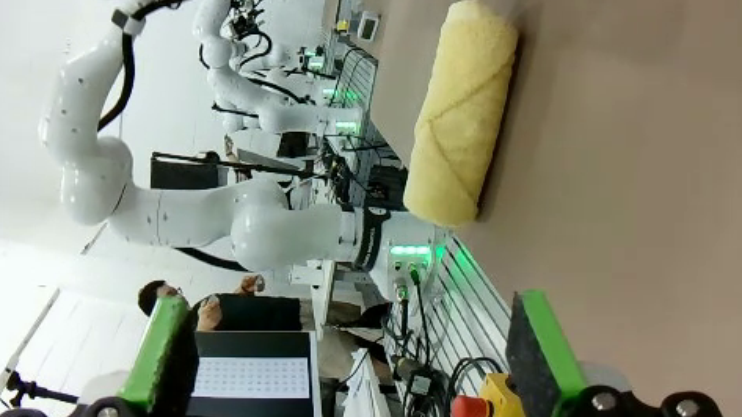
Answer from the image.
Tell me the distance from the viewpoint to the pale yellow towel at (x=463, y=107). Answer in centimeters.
~54.4 cm.
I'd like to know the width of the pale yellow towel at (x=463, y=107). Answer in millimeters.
~83 mm.
